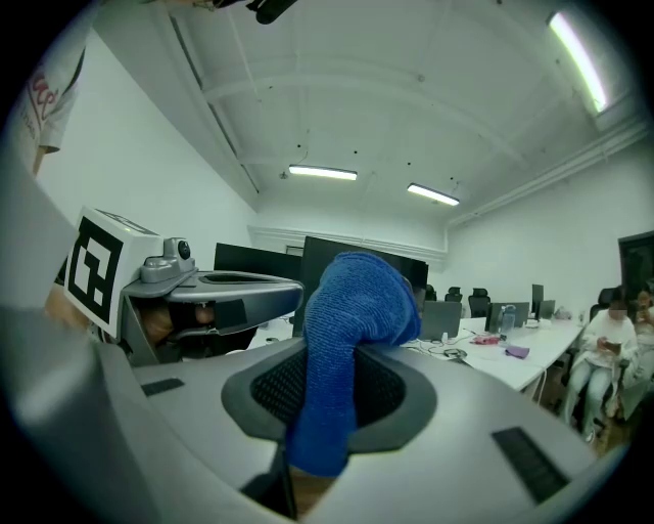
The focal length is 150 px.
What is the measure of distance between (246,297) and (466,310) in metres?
4.265

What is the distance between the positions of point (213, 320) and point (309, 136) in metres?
3.170

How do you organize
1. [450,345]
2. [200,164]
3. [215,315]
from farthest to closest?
1. [200,164]
2. [450,345]
3. [215,315]

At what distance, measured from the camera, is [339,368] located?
0.088m

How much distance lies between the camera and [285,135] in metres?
2.258

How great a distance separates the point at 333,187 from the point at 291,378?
3998 mm

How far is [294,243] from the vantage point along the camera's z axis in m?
3.782

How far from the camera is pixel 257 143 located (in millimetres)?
2427

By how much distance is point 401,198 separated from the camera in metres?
3.534

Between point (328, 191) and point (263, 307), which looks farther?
point (328, 191)

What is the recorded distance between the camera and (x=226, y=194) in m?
2.418

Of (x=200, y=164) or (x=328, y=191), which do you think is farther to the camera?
(x=328, y=191)

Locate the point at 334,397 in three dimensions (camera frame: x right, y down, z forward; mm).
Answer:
(3, 92, 86)

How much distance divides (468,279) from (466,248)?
2.488ft

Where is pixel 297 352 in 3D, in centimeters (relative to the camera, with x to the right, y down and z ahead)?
(-1.9, 5.1, 8.1)

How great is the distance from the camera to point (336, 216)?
12.235 feet

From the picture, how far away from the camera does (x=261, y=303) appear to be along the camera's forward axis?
101 mm

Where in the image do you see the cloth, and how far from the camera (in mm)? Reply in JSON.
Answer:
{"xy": [342, 348], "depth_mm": 89}
